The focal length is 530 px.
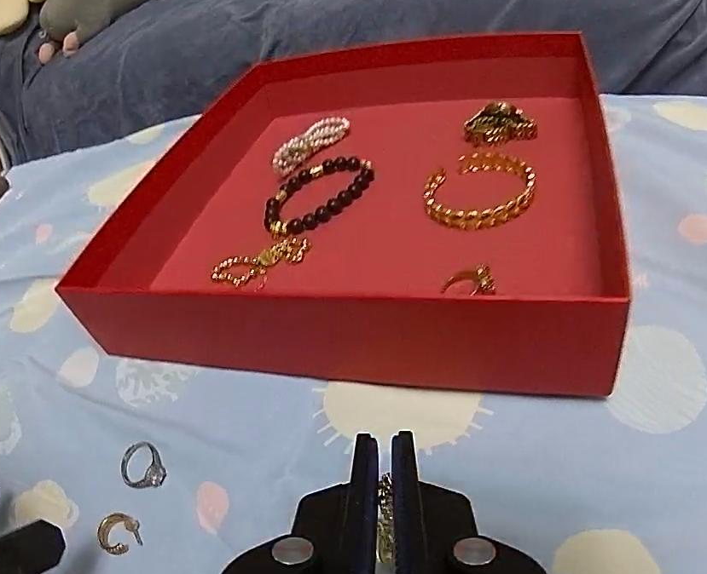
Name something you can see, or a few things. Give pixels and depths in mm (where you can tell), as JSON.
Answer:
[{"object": "gold hoop earring", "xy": [117, 532]}, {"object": "red tray", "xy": [350, 339], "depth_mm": 181}, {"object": "silver ring", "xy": [145, 467]}]

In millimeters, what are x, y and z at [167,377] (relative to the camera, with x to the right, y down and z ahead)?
(-86, 41, 229)

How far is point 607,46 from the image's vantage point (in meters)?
0.625

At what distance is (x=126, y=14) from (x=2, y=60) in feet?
1.122

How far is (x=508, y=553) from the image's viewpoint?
0.238 ft

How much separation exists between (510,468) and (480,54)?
0.268 meters

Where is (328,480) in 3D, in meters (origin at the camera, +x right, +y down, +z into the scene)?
(-0.009, 0.068, 0.175)

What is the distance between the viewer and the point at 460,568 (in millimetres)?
70

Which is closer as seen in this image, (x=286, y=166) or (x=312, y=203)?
(x=312, y=203)

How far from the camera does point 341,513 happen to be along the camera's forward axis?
0.092m

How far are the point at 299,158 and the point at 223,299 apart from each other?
0.562 feet

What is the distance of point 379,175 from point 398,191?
22 millimetres

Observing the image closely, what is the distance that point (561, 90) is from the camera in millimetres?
316

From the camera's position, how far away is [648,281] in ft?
0.661

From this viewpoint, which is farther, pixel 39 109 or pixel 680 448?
pixel 39 109

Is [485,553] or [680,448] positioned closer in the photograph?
[485,553]

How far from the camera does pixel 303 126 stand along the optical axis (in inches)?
14.78

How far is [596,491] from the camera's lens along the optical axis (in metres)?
0.147
